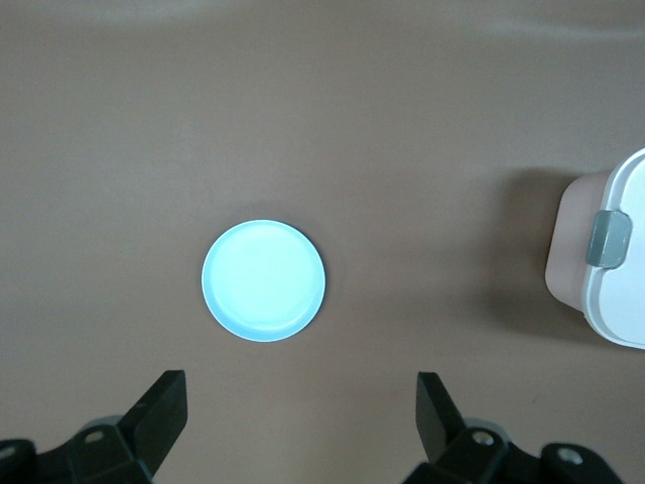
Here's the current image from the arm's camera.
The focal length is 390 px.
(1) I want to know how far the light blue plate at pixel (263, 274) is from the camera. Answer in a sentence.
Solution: The z-distance from the camera to the light blue plate is 60.5 centimetres.
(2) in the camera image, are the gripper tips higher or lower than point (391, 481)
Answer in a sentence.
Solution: The gripper tips are higher in the camera image.
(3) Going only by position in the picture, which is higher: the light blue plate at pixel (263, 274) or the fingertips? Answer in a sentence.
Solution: The light blue plate at pixel (263, 274) is higher in the picture.
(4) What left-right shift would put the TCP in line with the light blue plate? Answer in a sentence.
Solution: Compared with the fingertips, the light blue plate sits off to the side by 8.7 centimetres left.
